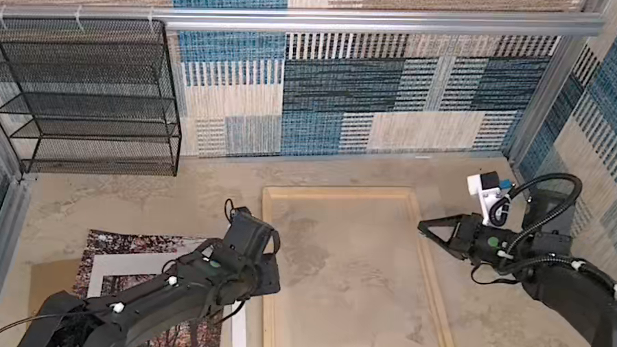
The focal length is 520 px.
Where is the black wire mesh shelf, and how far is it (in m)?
(75, 96), 1.127 m
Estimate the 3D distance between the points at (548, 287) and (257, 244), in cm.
38.2
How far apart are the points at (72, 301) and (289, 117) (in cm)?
78.8
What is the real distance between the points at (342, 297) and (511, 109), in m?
0.598
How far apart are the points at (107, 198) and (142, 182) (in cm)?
8.6
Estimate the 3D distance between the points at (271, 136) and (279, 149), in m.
0.047
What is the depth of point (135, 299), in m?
0.562
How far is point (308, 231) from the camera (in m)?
1.106
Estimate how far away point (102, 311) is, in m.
0.524
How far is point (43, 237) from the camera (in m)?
1.098
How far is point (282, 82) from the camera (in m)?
1.125
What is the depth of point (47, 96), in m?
1.122
